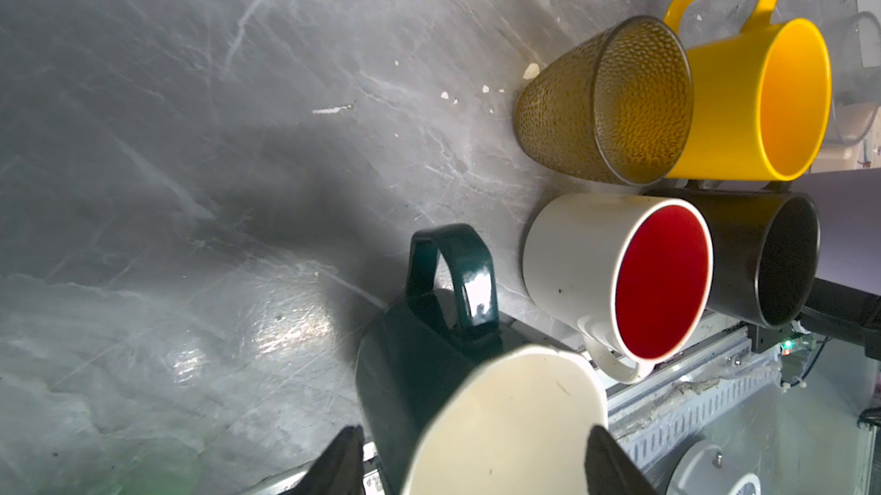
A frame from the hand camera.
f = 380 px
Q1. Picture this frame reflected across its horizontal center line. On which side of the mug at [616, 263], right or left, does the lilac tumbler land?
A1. right

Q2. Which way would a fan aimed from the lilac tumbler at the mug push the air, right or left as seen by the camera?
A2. left

